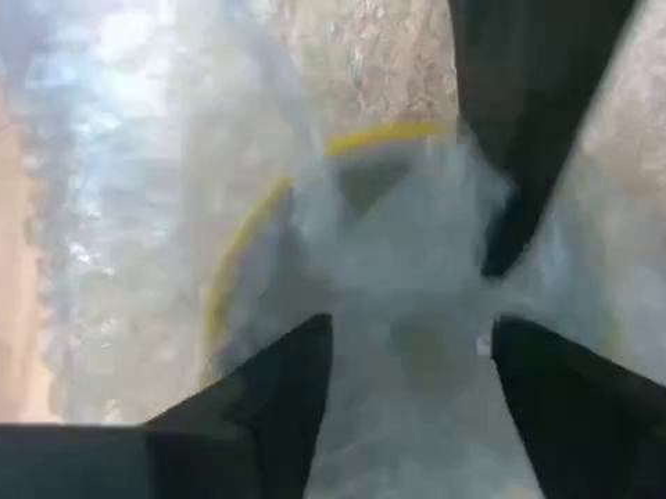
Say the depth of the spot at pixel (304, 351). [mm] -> approximately 82 millimeters
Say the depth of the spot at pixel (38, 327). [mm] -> approximately 200 millimeters
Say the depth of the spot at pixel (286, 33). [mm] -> approximately 165 millimeters
